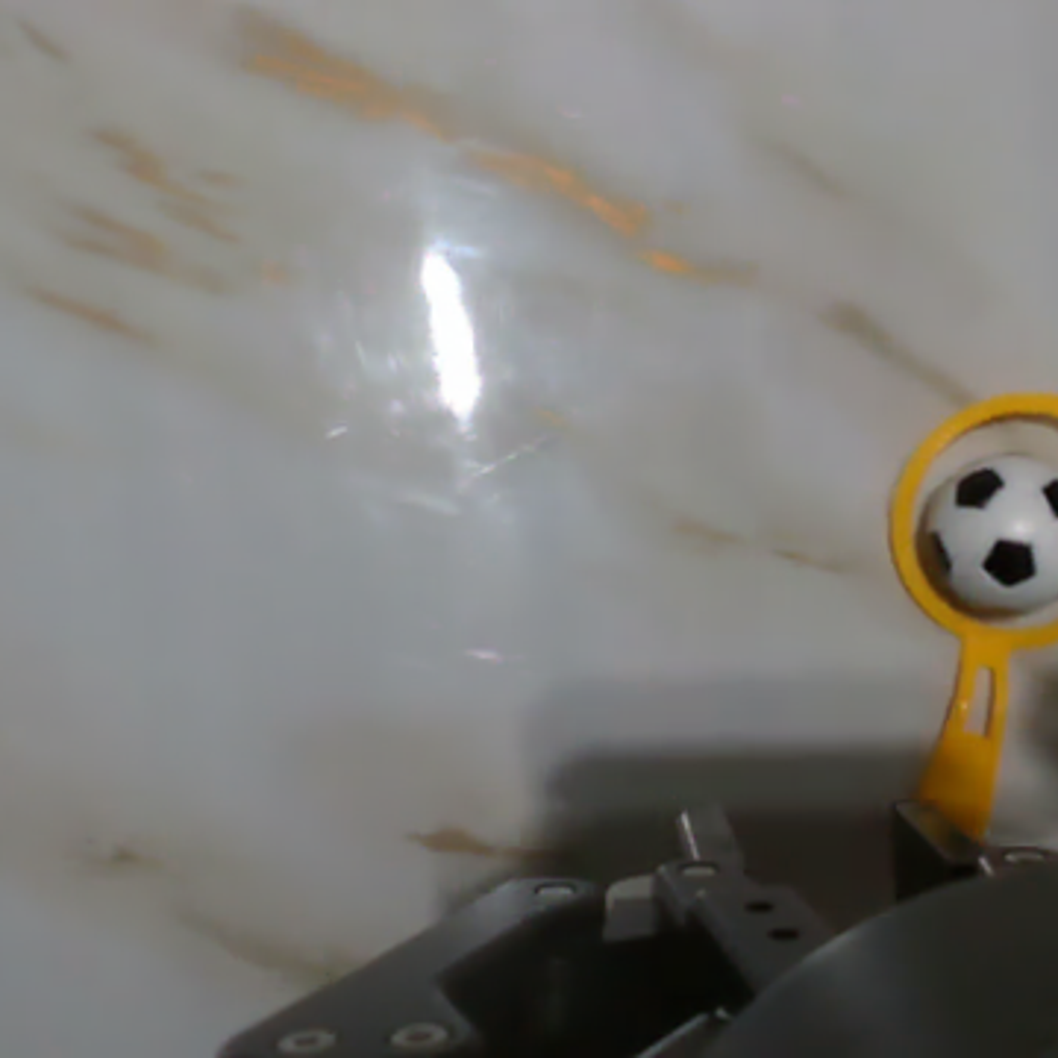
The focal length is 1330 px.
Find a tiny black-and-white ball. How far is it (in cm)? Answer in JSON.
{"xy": [1009, 515], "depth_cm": 28.5}
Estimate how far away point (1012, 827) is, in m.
0.32
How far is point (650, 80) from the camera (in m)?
0.31
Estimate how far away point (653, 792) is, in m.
0.31
